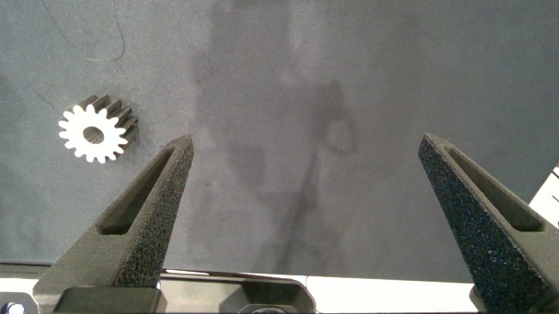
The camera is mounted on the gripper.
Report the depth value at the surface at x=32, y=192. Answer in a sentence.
From the viewpoint of this photo, the surface at x=32, y=192 is 11.2 in away.
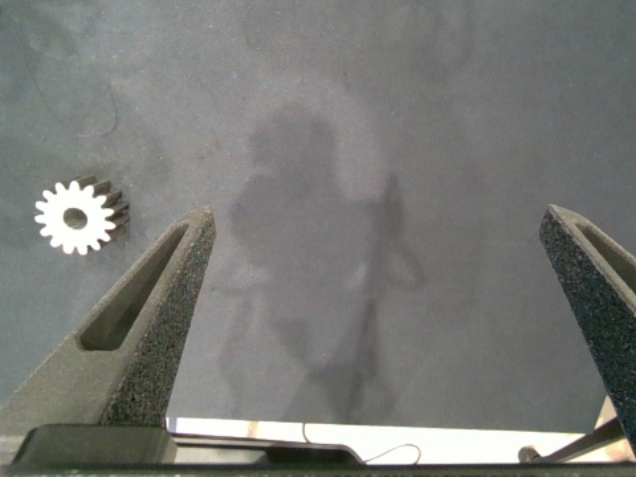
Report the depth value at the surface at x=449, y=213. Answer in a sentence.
From the viewpoint of this photo, the surface at x=449, y=213 is 13.4 in away.
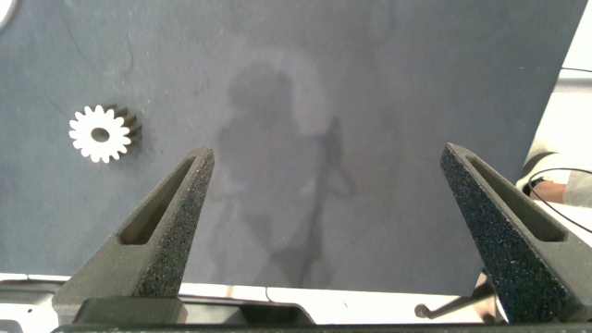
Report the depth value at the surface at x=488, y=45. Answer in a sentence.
From the viewpoint of this photo, the surface at x=488, y=45 is 12.5 in away.
